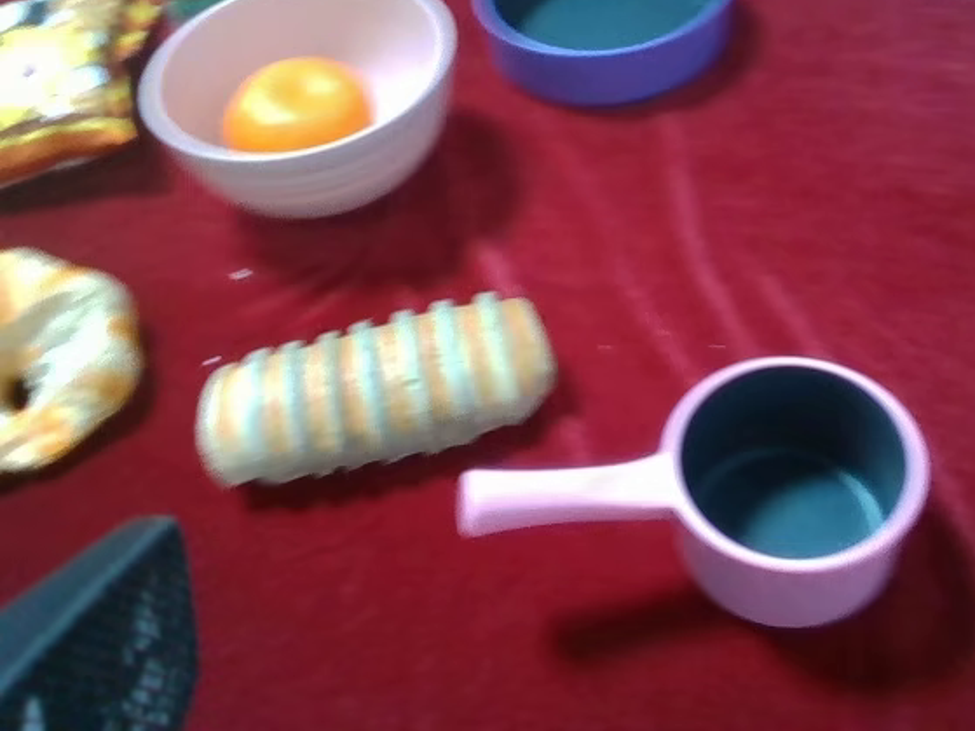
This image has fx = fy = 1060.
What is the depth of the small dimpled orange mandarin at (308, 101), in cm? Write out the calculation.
Physical size ~ 6.9 cm
Endpoints: (223, 116), (363, 92)
Apparent size = sqrt((363 - 223)**2 + (116 - 92)**2) = 142 px
Depth = focal length * physical size / apparent size = 1060 * 6.9 / 142 = 51.5 cm
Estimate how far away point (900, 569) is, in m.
0.39
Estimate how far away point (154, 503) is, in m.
0.44
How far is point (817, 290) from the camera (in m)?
0.48
